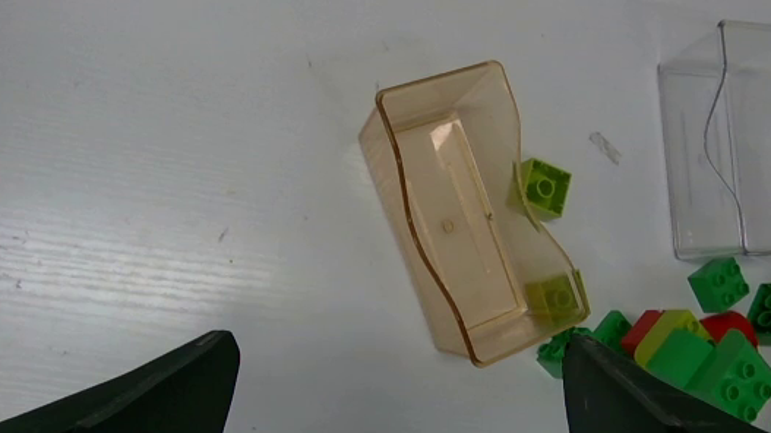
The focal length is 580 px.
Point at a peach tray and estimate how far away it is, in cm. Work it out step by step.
Position in the image: (448, 205)
Opposite edges: (397, 241), (527, 193)
Size in the image = sqrt((527 - 397)**2 + (241 - 193)**2) = 139 px
Real size ~ 8.7 cm
Depth = focal length * real size / size in the image = 580 * 8.7 / 139 = 36.3 cm
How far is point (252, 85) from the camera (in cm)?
34.8
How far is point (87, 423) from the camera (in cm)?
8.7
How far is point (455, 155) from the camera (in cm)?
38.5
